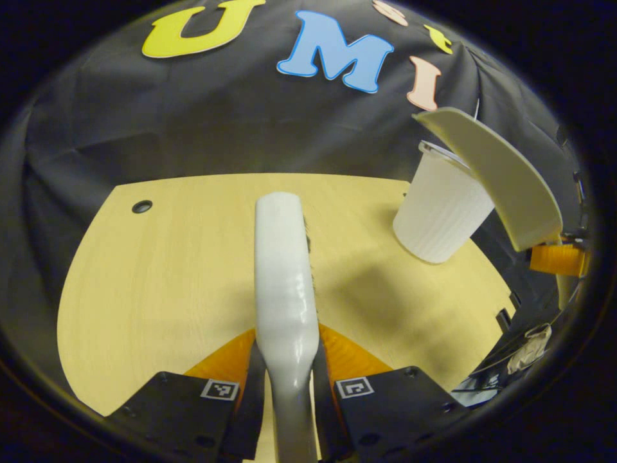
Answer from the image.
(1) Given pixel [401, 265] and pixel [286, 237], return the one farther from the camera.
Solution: pixel [401, 265]
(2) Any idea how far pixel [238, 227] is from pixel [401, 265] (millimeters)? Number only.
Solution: 337
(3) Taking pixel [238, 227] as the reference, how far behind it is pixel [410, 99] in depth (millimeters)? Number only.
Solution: 205
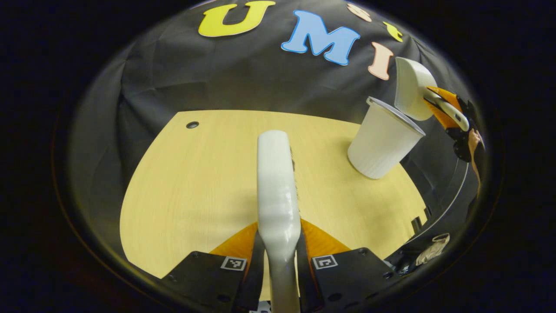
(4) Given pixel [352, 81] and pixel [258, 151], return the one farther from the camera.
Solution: pixel [352, 81]
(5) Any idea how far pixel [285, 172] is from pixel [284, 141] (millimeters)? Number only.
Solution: 45
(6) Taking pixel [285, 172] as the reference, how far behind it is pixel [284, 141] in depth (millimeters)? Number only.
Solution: 24
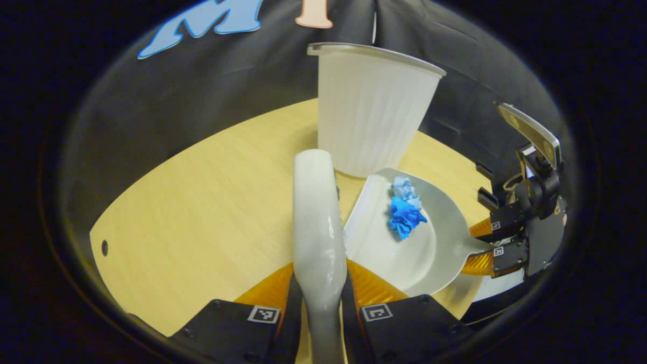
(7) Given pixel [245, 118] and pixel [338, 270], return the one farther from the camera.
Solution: pixel [245, 118]
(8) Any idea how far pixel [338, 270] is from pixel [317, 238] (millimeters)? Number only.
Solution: 30
